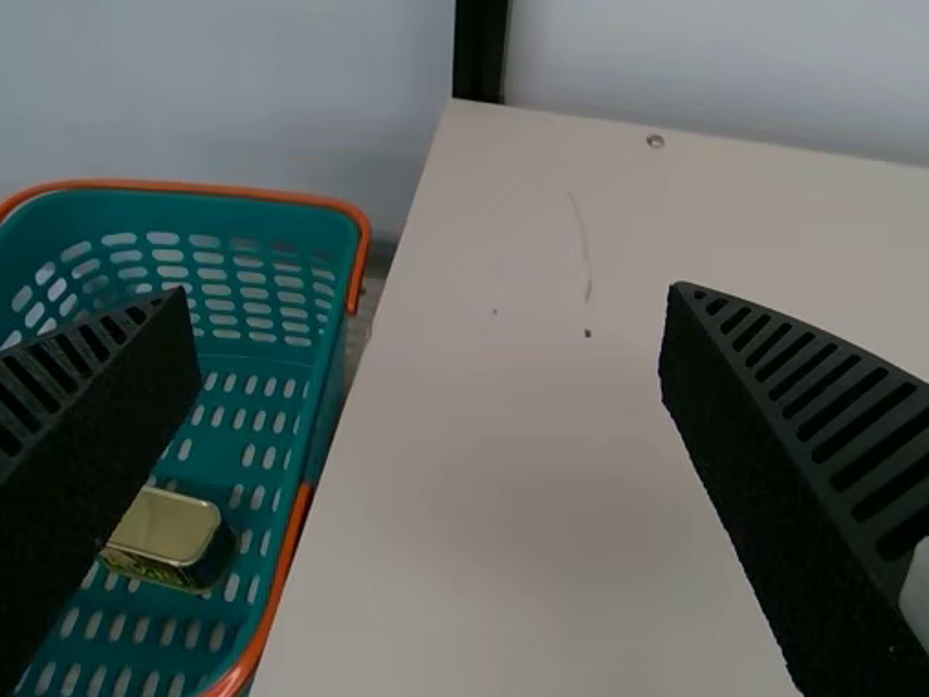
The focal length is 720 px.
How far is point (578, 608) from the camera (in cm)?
32.8
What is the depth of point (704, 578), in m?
0.340
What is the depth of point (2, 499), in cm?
8.0
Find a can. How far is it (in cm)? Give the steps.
Position in the image: (169, 525)
Edges: (157, 584), (185, 495)
Apparent span = √((185 − 157)² + (584 − 495)²) = 93 px
Real span ≈ 6.8 cm
Distance = focal length × real span / apparent span = 720 × 6.8 / 93 = 52.6 cm
